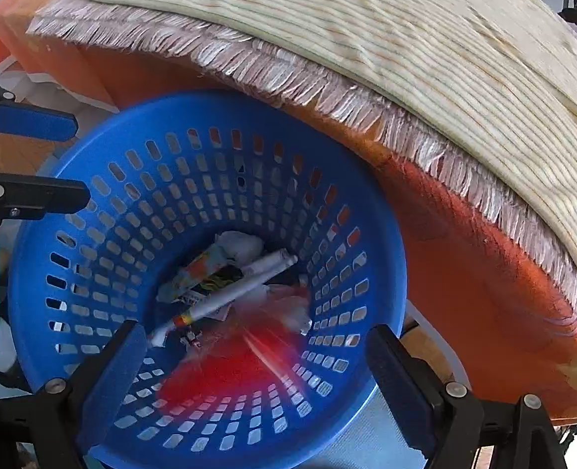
* **deeper object, the trash at [221, 285] vs the point at [138, 71]:** the trash at [221, 285]
* **camera depth of the point at [362, 396]:** 13.3 cm
* **the trash at [221, 285] distance from the point at [330, 43]:** 30.1 cm
* **sensor-to-point at [377, 224] distance:** 17.3 cm
* **the point at [135, 113] farther than the point at [330, 43] by:** 5.1 cm
